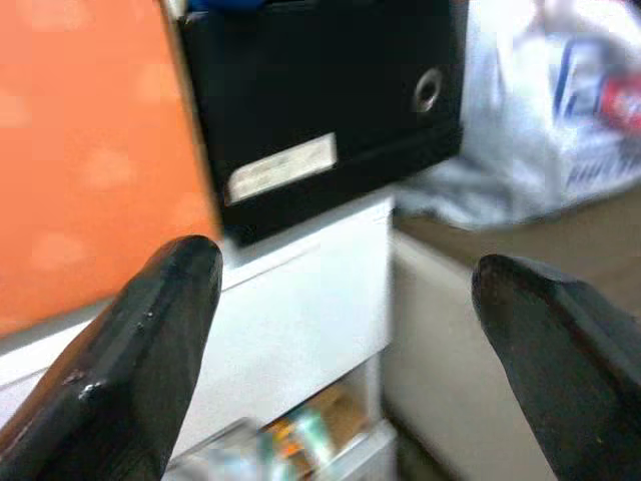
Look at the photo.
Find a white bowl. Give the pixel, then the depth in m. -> no white bowl in view
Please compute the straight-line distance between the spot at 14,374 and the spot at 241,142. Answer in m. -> 0.193 metres
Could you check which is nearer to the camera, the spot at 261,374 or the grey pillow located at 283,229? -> no grey pillow in view
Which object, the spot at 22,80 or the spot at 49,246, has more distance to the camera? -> the spot at 49,246
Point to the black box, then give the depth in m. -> 321,99, 0.274 metres
